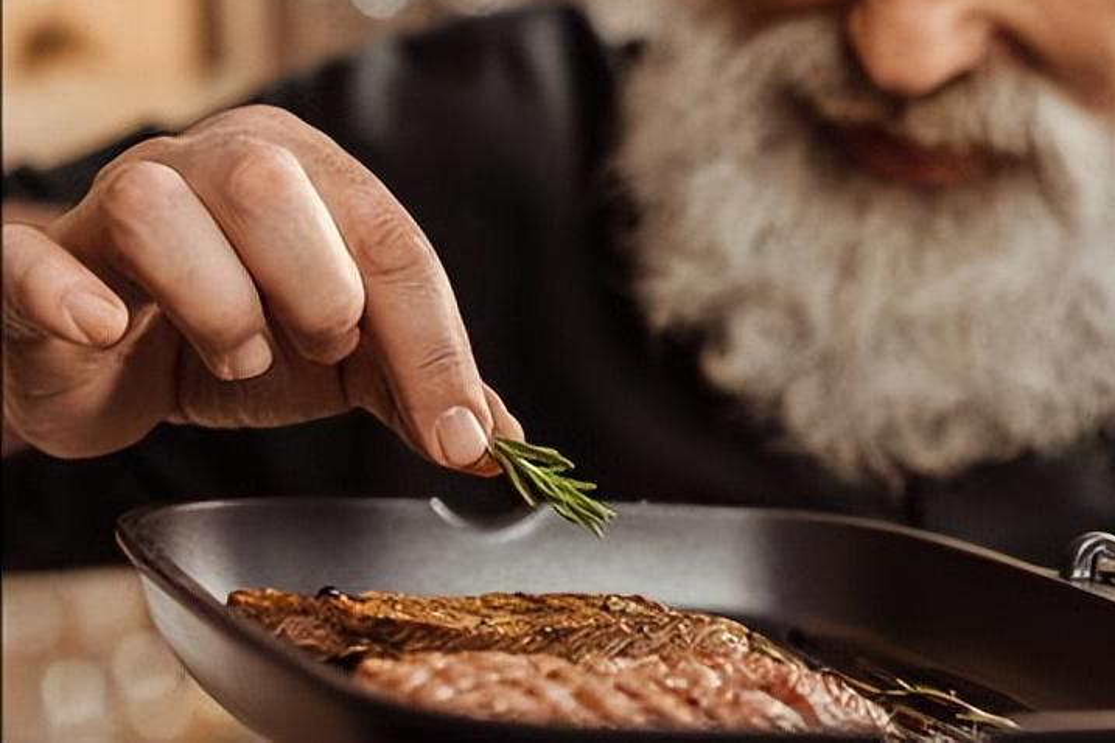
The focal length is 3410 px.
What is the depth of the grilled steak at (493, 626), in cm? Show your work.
Edge pixels: (252, 622), (743, 626)
Real size ≈ 10.9 cm
Size in the image = sqrt((743 - 252)^2 + (626 - 622)^2) = 491 px
Depth = focal length * real size / size in the image = 3410 * 10.9 / 491 = 75.7 cm
